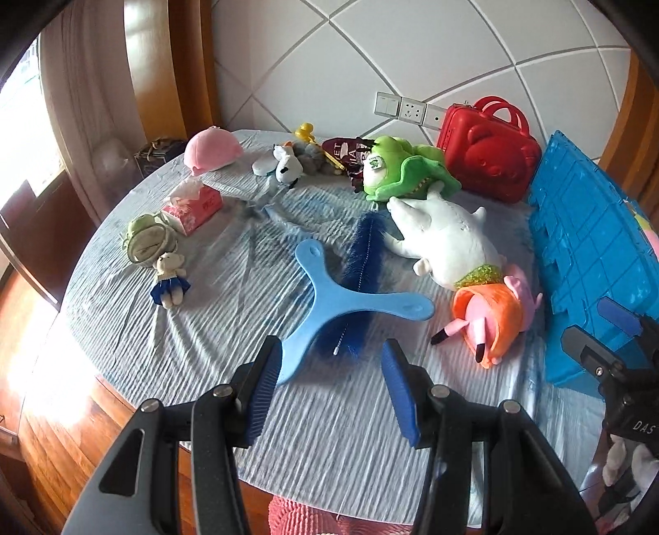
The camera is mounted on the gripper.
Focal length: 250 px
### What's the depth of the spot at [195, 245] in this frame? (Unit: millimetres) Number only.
456

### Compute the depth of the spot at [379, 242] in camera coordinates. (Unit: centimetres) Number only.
46.6

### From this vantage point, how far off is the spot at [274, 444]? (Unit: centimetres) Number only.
27.2

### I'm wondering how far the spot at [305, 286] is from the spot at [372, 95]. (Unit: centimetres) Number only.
69.8

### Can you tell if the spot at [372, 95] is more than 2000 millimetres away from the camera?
no

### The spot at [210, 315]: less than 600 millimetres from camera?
yes

